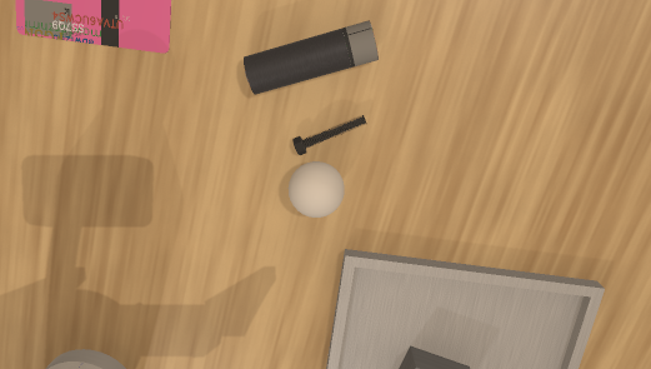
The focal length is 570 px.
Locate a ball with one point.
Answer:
[316,189]

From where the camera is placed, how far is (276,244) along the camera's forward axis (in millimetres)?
353

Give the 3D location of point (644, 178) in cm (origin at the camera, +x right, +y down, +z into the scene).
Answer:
(18.5, -0.3, 34.2)

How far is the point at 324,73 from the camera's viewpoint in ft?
1.017

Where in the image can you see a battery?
(311, 58)

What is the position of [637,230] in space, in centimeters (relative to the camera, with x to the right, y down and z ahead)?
(18.8, 2.9, 35.1)

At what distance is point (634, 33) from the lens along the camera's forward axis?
1.053 feet

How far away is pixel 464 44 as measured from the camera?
322 mm

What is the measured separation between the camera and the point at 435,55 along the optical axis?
12.74 inches

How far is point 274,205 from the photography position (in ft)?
1.136

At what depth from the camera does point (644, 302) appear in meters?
0.363

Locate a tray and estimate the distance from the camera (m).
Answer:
(465, 325), 0.365 m

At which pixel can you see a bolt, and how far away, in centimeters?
(326, 135), 32.9 centimeters

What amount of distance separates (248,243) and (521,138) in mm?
174

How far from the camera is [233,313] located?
1.200 feet
